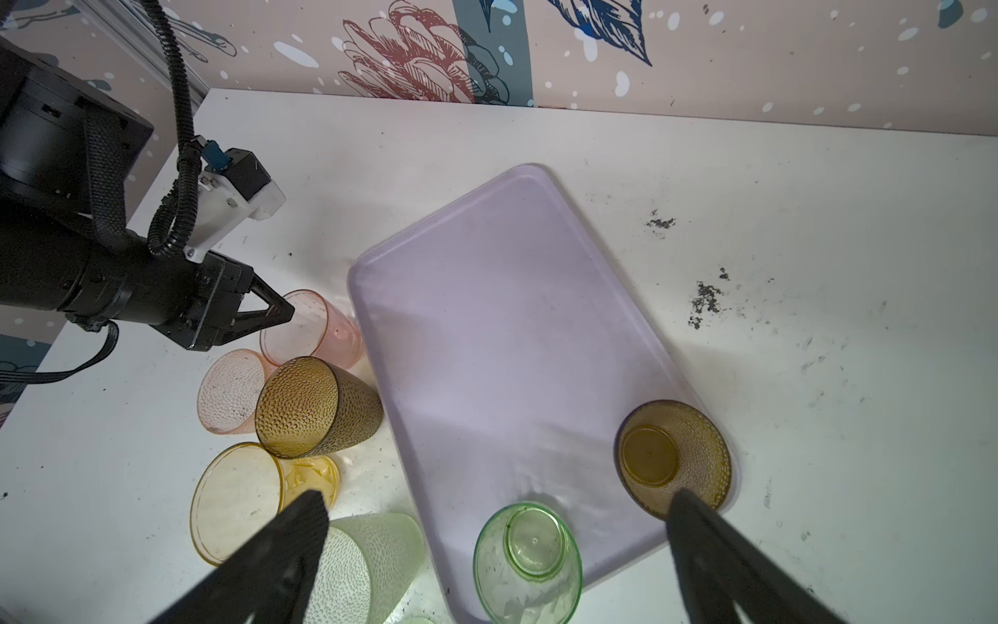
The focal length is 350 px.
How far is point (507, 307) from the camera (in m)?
0.38
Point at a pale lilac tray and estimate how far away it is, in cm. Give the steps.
Position in the image: (517, 354)
Edge pixels: (393, 432), (658, 338)
Span in pixels = √((658 - 393)² + (432 - 338)²) = 281 px
True span ≈ 28.0 cm
Distance = focal length × true span / span in pixels = 350 × 28.0 / 281 = 34.9 cm
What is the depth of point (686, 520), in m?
0.09
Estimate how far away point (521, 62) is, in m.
0.44
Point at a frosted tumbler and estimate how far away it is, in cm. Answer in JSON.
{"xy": [372, 551], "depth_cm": 23.6}
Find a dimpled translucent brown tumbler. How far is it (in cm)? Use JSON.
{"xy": [320, 412], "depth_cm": 32.1}
